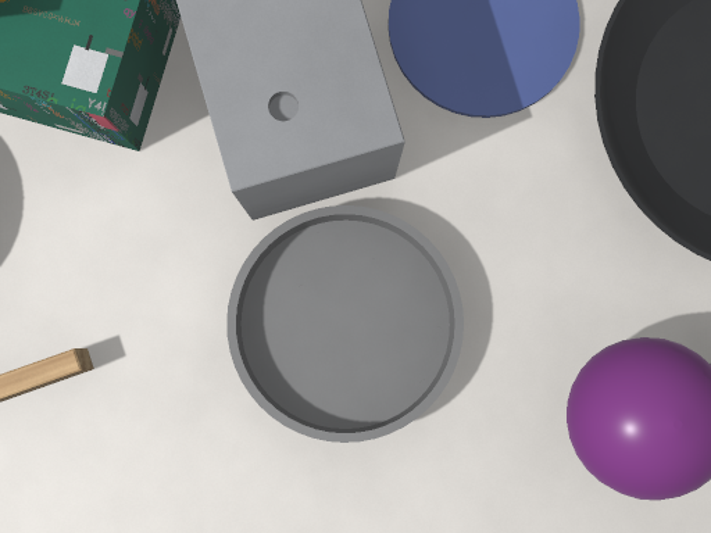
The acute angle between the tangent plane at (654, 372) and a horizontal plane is 37°.
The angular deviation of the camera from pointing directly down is 5°.
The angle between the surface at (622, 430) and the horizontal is 36°.
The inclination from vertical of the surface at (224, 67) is 90°.
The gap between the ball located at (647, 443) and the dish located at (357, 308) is 0.049 m.
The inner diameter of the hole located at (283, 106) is 0.012 m.
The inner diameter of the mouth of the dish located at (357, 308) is 0.095 m.
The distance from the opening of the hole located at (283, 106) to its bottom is 0.005 m.
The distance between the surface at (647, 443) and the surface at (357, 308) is 0.136 m.
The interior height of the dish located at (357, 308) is 0.014 m.
